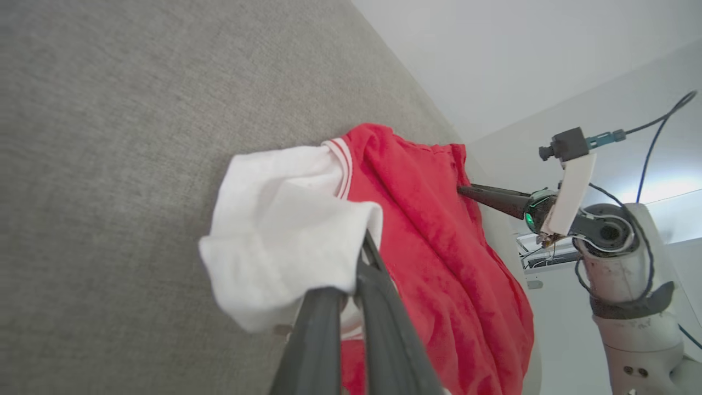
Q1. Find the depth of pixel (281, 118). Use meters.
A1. Close to 0.168m.

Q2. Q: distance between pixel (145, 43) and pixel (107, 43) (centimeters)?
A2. Estimated: 1.5cm.

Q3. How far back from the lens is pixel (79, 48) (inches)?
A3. The camera is 4.2in from pixel (79, 48).

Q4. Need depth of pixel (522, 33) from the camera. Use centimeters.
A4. Roughly 48.2cm.

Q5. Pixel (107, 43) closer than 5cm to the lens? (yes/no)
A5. no

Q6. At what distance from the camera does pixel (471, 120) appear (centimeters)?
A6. 66.9cm or so.

